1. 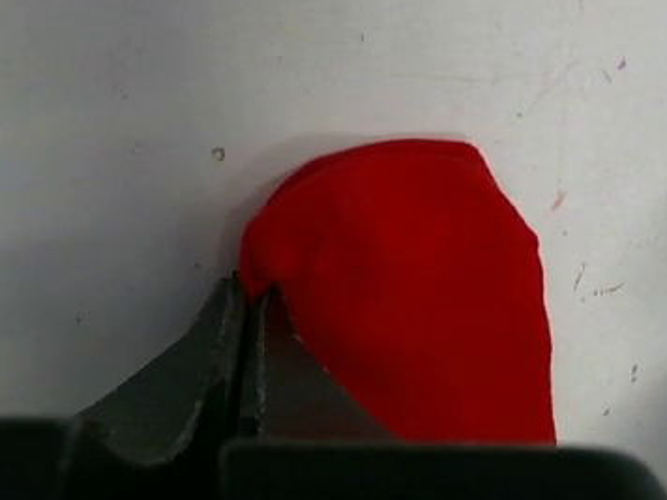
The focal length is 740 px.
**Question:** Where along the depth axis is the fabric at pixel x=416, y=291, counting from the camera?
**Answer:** 0.166 metres

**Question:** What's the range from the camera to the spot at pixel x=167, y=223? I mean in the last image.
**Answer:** 0.140 metres

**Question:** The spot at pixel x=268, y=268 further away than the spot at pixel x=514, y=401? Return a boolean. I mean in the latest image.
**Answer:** False

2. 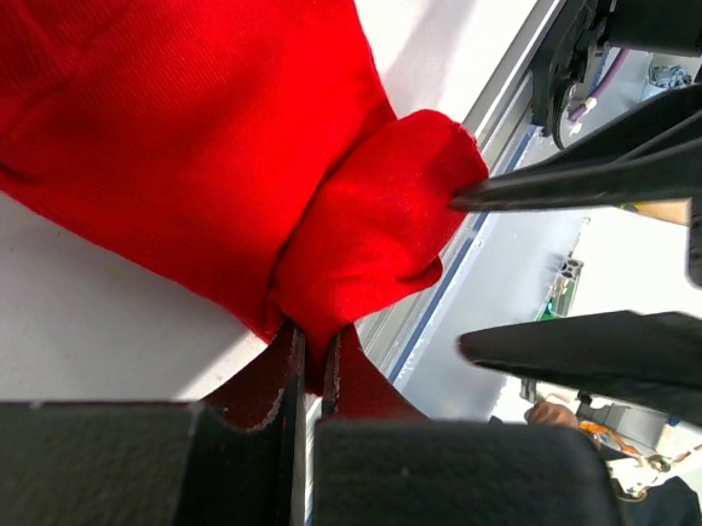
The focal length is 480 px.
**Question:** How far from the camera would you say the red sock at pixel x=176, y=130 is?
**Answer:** 0.091 metres

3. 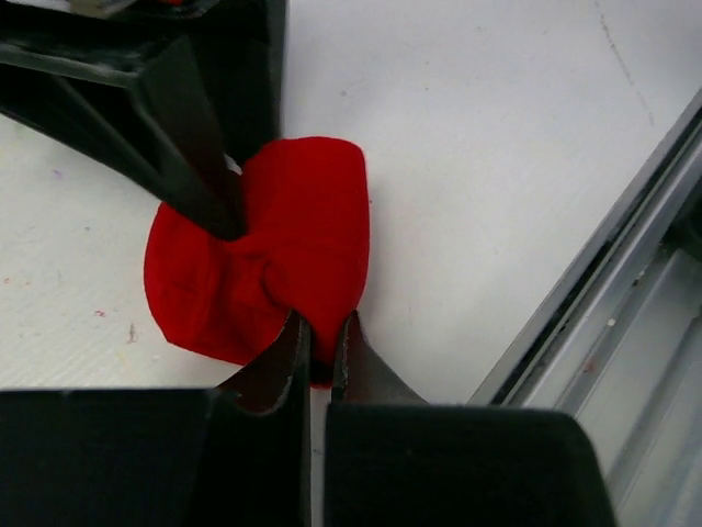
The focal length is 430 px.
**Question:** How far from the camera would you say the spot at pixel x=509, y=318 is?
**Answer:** 0.184 metres

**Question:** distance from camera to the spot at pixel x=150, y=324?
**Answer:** 0.161 metres

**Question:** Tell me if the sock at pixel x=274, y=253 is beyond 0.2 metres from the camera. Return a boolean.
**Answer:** False

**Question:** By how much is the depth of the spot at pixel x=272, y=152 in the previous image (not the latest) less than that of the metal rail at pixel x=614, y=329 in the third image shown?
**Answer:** 0.072 metres

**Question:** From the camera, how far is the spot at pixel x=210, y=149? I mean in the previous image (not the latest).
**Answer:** 0.100 metres

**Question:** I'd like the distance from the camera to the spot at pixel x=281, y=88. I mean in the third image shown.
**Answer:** 0.160 metres

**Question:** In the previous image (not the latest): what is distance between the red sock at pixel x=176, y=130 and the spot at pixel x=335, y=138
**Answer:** 0.050 metres

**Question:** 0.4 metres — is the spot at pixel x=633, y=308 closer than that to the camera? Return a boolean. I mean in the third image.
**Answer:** True

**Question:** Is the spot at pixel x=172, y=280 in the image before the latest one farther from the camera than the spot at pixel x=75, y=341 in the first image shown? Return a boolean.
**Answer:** False

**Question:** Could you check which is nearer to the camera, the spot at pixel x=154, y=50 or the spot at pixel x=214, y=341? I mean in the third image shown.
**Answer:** The spot at pixel x=154, y=50

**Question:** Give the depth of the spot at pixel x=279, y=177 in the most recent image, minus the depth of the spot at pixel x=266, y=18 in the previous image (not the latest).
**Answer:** 0.051 metres

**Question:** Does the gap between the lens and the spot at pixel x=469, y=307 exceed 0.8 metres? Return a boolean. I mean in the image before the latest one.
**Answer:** False

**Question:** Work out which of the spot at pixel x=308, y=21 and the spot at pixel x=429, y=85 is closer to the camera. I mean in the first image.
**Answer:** The spot at pixel x=308, y=21

